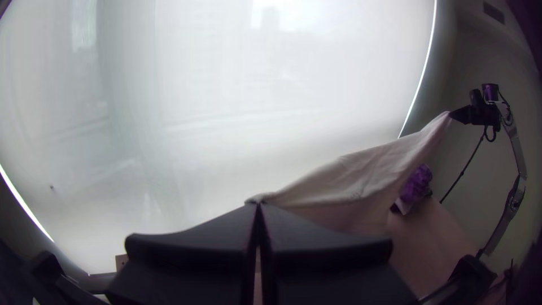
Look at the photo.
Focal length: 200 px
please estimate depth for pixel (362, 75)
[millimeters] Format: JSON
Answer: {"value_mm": 571}
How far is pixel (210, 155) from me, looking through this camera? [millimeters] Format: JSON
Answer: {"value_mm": 487}
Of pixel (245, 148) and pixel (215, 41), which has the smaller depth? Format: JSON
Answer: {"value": "pixel (215, 41)"}
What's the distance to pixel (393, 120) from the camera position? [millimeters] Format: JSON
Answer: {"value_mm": 855}
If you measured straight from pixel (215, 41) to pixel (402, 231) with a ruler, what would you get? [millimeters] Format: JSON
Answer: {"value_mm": 777}
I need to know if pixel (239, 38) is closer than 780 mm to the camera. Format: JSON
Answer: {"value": true}
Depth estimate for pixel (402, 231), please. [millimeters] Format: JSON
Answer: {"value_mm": 497}
